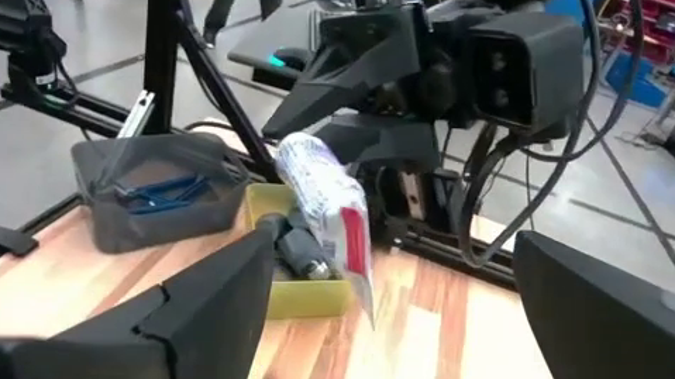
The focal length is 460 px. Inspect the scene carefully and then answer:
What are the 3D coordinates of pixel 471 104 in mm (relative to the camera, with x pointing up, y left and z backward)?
(43, -69, -230)

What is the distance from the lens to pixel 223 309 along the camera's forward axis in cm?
7.7

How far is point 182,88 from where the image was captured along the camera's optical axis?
75.9 centimetres

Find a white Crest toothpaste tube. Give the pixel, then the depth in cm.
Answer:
[320, 189], 13.8 cm

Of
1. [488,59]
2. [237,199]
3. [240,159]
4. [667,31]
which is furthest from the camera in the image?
[667,31]

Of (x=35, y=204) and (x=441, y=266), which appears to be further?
(x=35, y=204)

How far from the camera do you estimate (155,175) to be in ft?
2.154

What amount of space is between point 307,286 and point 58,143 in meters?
2.071

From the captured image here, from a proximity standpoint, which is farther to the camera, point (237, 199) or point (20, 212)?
point (20, 212)

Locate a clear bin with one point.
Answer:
[161,196]

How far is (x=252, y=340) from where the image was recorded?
9.4 centimetres

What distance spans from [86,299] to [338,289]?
27.0cm

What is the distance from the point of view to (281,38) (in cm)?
117.6

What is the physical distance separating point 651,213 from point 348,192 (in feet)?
12.357

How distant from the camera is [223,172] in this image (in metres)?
0.664

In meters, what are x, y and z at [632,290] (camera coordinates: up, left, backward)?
(-0.016, -0.047, -0.072)

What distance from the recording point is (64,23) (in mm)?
3266

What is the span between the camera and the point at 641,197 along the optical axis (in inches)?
131.36
